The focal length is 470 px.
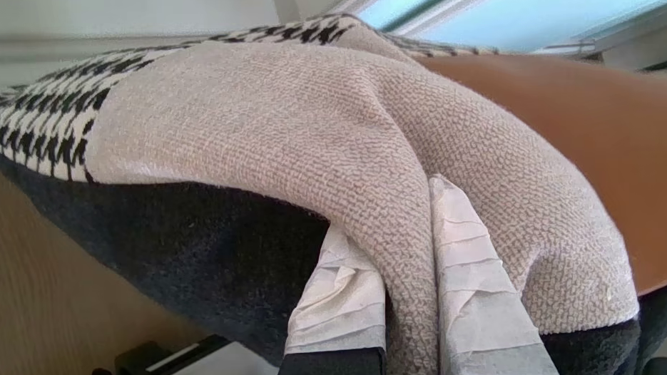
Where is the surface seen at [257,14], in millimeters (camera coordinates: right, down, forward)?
(-145, -335, 929)

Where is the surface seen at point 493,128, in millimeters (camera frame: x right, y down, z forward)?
(49, -18, 142)

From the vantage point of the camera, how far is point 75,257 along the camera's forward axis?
72.8 cm

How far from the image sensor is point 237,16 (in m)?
0.91

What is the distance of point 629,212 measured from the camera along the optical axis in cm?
20.2

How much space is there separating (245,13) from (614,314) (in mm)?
911

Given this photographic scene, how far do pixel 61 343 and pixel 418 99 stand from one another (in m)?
0.74

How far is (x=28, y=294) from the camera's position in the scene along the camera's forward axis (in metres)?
0.68

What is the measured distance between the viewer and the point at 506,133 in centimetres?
14.1

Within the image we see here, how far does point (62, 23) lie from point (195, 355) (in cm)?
54.4

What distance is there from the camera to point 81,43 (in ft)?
2.43

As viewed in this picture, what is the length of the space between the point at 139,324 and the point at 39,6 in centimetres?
50.7

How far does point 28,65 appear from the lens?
2.268 feet

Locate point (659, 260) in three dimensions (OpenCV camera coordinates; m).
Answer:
(0.144, 0.032, 0.195)

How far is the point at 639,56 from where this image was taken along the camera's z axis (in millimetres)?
1805

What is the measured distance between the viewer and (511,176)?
136 mm

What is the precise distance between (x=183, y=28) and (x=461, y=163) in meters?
0.81

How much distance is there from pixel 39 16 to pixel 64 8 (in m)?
0.04
